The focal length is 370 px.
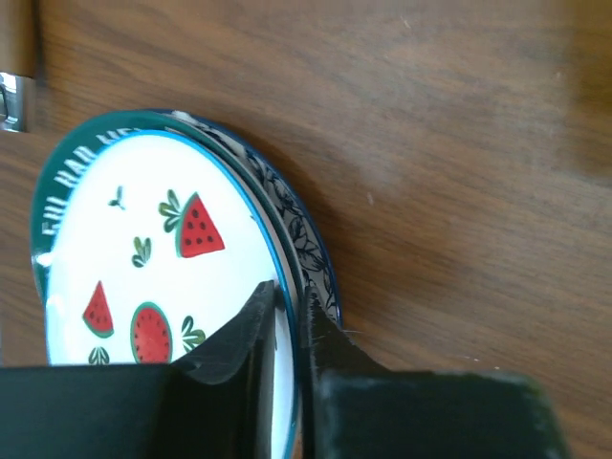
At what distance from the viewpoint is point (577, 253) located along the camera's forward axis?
158mm

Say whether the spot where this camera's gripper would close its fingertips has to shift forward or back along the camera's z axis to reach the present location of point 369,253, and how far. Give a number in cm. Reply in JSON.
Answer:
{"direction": "forward", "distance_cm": 4.4}

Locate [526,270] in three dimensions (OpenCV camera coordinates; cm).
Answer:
(9.7, 1.7, 16.7)

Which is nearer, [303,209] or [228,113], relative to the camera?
[303,209]

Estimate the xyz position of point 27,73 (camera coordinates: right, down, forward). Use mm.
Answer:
(-180, -101, 233)

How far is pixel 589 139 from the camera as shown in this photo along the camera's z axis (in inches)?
5.77

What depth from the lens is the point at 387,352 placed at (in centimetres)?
20.2

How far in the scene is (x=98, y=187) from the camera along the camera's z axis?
21.2 centimetres

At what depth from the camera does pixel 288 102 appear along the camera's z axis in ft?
0.62

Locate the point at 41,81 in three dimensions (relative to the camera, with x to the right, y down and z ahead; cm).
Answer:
(-18.2, -10.2, 24.8)

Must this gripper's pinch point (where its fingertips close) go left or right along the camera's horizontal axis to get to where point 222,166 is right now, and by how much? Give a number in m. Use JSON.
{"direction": "left", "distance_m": 0.028}

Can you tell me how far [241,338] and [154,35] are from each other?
0.20m

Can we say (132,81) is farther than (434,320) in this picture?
Yes

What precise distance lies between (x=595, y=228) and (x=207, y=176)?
167mm

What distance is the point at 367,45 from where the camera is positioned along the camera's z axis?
0.554 feet

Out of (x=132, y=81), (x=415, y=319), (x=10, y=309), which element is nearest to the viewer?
(x=415, y=319)

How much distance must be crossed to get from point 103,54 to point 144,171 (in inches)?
3.65

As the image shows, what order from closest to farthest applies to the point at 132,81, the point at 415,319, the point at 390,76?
the point at 390,76 → the point at 415,319 → the point at 132,81

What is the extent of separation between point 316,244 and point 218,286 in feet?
0.17

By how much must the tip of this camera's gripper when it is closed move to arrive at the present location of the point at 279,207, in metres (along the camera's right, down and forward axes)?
(-0.005, -0.035, 0.009)

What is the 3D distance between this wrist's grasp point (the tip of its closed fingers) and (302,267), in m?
0.01

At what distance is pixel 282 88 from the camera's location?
18.9cm

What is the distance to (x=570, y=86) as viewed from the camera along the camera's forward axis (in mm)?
145

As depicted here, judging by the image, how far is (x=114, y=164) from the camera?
203mm

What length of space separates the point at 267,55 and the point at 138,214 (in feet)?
0.36

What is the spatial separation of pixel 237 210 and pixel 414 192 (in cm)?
8.3

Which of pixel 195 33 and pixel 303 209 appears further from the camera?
pixel 195 33
